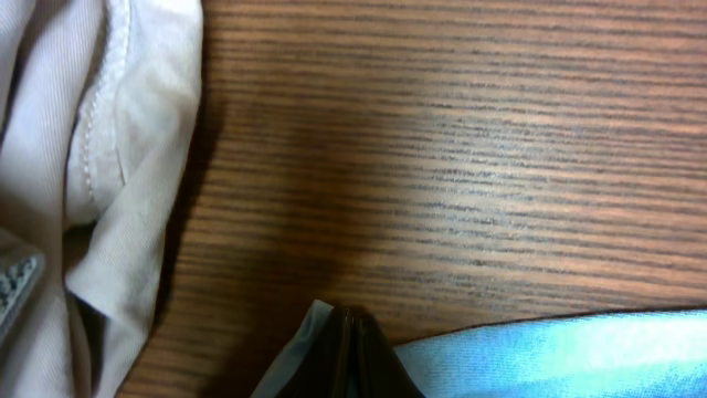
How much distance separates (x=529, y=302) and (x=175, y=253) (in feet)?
0.327

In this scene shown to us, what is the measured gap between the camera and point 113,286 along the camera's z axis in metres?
0.082

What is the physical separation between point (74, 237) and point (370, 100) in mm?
79

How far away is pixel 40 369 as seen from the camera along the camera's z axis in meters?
0.080

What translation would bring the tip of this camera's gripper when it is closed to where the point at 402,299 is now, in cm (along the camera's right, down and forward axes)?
(1.4, -0.7, 0.3)

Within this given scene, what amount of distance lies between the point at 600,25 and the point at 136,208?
12.2 cm

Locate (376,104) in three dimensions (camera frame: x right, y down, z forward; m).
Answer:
(0.006, -0.026, 0.097)

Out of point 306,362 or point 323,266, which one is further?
point 323,266

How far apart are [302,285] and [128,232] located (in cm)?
4.5

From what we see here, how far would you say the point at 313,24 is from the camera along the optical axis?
97 millimetres

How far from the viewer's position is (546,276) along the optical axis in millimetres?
95

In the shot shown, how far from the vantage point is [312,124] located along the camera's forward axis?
0.322 feet

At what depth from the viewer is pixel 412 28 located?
95 mm

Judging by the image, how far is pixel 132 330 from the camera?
9.2cm

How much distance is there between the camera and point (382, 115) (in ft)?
0.317

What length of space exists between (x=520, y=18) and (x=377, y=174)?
0.055 meters

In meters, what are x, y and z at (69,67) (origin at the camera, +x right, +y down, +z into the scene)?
(-0.061, -0.028, 0.075)

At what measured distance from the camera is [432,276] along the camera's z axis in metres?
0.098

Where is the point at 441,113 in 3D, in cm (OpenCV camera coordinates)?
(2.3, -2.3, 9.6)

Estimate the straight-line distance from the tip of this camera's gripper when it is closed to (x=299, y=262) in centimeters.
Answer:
2.2

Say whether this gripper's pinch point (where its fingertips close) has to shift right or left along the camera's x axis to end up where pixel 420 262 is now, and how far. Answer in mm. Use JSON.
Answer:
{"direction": "right", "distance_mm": 19}

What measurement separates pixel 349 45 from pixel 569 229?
0.076 metres
